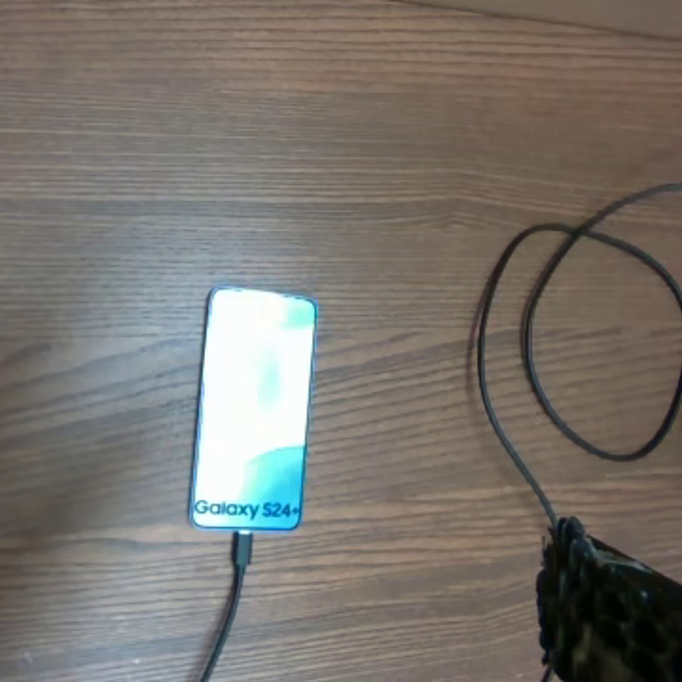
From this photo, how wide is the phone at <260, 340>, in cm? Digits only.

7.3

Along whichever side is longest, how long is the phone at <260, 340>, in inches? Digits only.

6.2

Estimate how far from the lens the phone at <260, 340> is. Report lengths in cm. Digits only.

41.6

